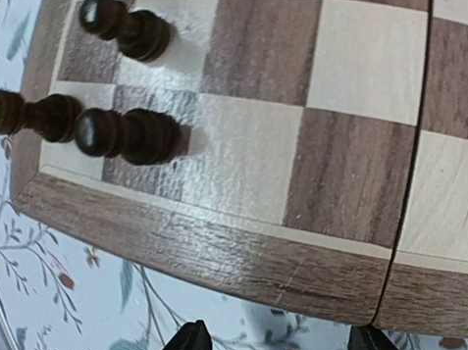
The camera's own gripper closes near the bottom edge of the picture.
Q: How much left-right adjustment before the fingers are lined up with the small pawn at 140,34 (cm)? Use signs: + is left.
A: 3.6
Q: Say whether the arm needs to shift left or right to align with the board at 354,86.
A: right
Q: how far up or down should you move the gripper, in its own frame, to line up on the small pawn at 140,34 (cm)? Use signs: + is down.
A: -8.5
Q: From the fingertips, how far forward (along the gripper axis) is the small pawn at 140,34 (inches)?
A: 0.9
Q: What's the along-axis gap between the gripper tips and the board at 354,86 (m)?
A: 0.014
